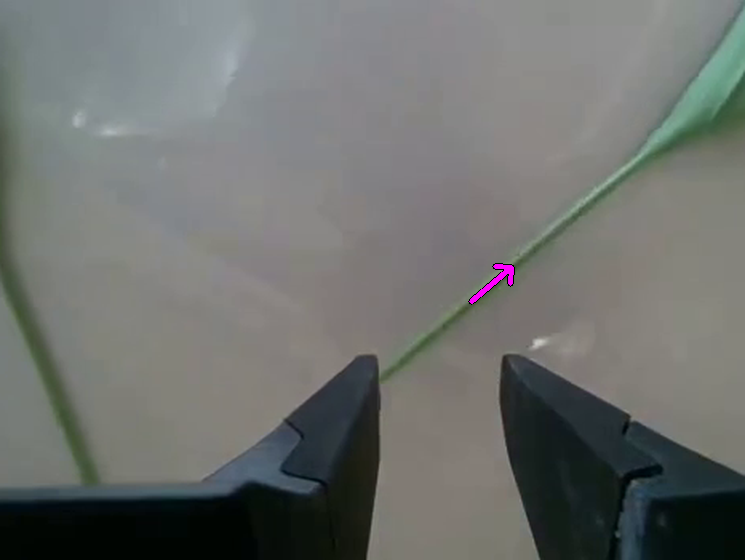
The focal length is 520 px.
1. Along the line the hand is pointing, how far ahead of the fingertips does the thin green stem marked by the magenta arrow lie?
4.4 inches
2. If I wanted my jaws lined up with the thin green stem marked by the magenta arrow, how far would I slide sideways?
1.4 inches to the right
